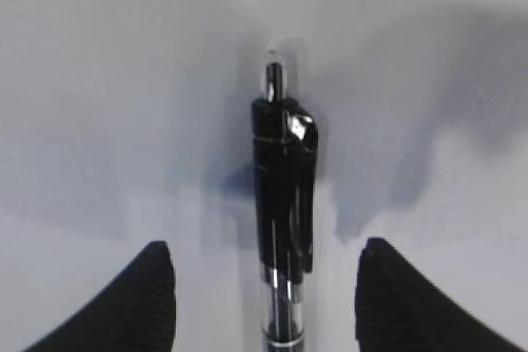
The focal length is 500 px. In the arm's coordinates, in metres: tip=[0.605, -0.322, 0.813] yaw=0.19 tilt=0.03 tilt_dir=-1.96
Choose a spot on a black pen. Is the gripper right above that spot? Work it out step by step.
Black pen: pixel (284, 230)
Going straight down, the gripper lands at: (262, 238)
Gap right in the image ~ 0.006 m
Gap up in the image ~ 0.003 m
Image right, in the arm's axes = (cos(yaw), sin(yaw)) = (cos(0.19), sin(0.19)) = (0.982, 0.189)
Image up, in the arm's axes = (-sin(yaw), cos(yaw)) = (-0.189, 0.982)
Move = gap right * image right + gap up * image up = 0.006 * (0.982, 0.189) + 0.003 * (-0.189, 0.982) = (0.005, 0.004) m
Goal = tip + move = (0.605, -0.322) + (0.005, 0.004) = (0.610, -0.318) m
Distance to move = sqrt(0.005**2 + 0.004**2) = 0.006 m
Lined up (within 0.02 m)? 0.006 < 0.02, so yes
